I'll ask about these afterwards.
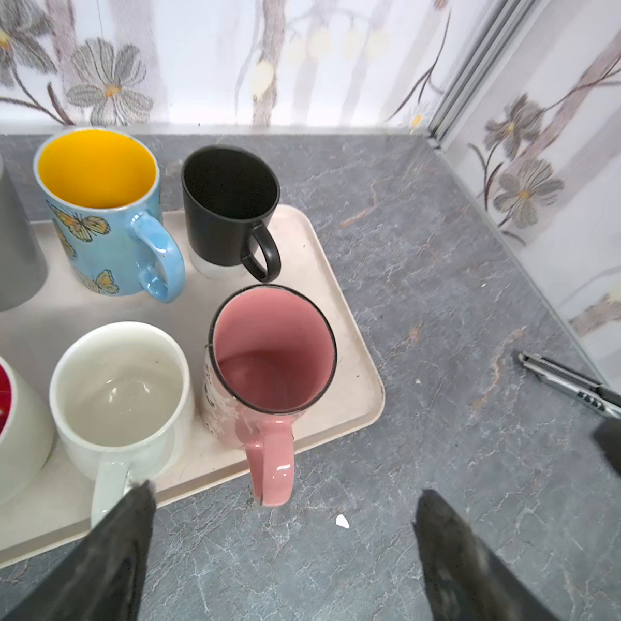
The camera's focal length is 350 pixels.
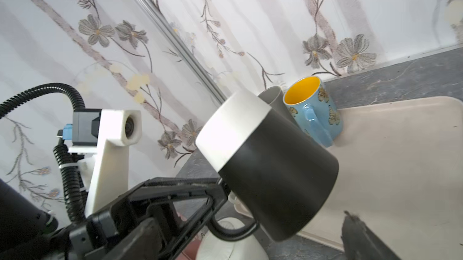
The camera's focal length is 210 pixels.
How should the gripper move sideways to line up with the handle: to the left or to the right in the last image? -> right
